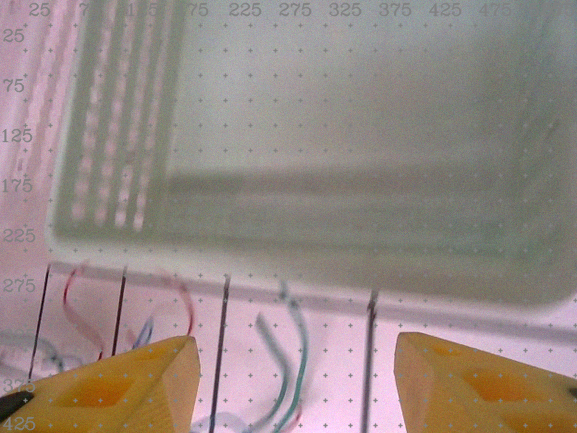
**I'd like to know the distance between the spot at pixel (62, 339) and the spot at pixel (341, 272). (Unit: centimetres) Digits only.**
29.1

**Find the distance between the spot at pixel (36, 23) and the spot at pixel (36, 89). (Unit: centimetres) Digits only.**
8.1

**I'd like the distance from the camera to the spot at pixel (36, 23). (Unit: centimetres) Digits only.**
40.2

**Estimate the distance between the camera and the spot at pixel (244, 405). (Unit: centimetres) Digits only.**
23.1

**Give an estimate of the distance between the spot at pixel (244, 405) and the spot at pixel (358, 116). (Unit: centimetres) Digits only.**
19.6

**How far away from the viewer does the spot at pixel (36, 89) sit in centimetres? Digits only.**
38.4

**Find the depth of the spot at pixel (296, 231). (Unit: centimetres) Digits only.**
23.3

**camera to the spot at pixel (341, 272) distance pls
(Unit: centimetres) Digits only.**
13.5

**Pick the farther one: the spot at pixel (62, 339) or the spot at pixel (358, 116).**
spot at pixel (62, 339)

